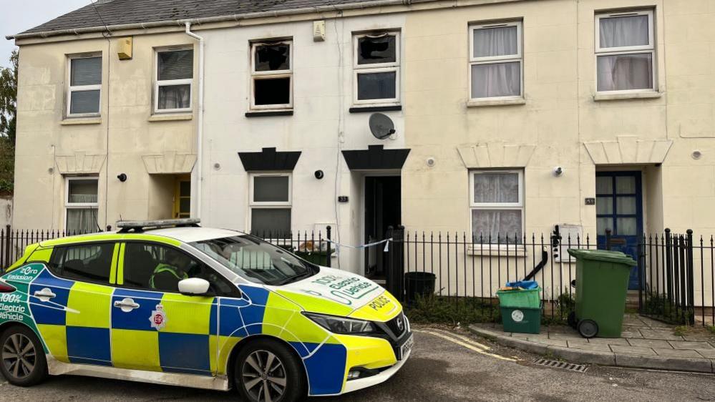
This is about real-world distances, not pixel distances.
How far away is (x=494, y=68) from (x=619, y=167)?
2.83 m

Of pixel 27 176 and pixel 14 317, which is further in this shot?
pixel 27 176

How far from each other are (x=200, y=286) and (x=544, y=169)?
20.8 feet

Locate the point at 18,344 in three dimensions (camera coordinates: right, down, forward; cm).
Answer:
(-333, 141, 471)

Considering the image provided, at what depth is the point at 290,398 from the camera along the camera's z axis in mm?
3895

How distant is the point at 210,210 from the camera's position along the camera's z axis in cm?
965

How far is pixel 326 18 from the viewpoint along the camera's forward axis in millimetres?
9305

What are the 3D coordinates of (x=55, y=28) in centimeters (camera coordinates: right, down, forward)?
(-673, -385, 1069)

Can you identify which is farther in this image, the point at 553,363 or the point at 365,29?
the point at 365,29

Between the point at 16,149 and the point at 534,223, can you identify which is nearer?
the point at 534,223

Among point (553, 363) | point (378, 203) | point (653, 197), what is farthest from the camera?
point (378, 203)

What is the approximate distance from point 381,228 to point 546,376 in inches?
233

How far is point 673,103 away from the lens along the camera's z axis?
25.8 feet

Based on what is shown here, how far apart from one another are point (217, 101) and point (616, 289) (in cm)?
778

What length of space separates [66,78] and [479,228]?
9.38 meters

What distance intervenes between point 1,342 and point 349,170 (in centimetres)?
581

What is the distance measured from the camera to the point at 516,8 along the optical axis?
8.49 m

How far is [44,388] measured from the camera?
183 inches

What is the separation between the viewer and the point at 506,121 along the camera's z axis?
27.9 feet

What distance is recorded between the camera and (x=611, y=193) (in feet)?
28.6

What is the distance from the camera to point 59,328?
4.51 metres

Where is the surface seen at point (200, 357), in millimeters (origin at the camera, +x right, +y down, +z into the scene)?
(-1359, 1350, 4137)

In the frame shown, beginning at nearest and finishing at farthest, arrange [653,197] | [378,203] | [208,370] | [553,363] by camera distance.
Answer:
1. [208,370]
2. [553,363]
3. [653,197]
4. [378,203]
